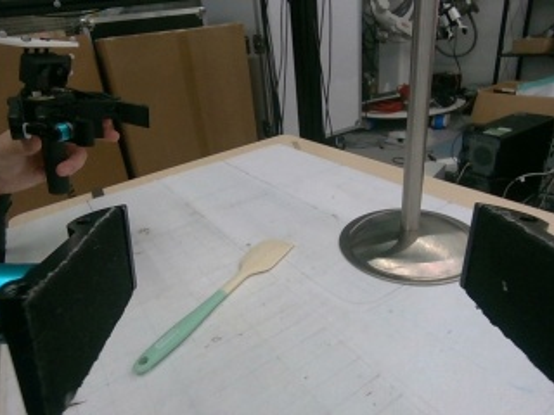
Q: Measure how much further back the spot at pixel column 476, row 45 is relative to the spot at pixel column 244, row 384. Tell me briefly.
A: About 3.11 m further away.
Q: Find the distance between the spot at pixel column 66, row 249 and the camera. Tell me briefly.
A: Approximately 0.07 m.
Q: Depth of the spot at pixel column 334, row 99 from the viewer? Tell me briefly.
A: It's roughly 2.92 m from the lens.
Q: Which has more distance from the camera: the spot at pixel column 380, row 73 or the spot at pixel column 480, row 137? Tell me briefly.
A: The spot at pixel column 380, row 73 is the more distant one.
